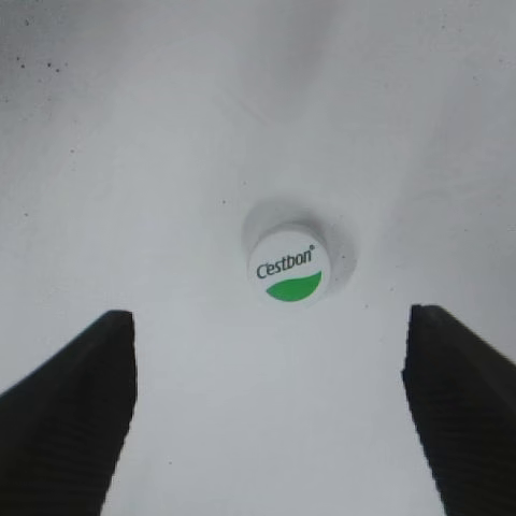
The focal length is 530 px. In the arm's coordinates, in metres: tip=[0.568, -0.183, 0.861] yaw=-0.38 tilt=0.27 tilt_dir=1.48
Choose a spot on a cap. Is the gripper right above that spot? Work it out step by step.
Cap: pixel (290, 267)
Going straight down, the gripper lands at: (282, 283)
Offset right in the picture ≈ 0.003 m
Offset up in the picture ≈ 0.006 m
Picture right, in the arm's axes = (cos(yaw), sin(yaw)) = (cos(-0.38), sin(-0.38)) = (0.929, -0.371)
Picture up, in the arm's axes = (-sin(yaw), cos(yaw)) = (0.371, 0.929)
Move = offset right · picture right + offset up · picture up = 0.003 · (0.929, -0.371) + 0.006 · (0.371, 0.929) = (0.005, 0.004) m
Goal = tip + move = (0.568, -0.183) + (0.005, 0.004) = (0.573, -0.179) m
Distance to move = √(0.005² + 0.004²) = 0.006 m
Lined up (within 0.02 m)? 0.006 < 0.02, so yes
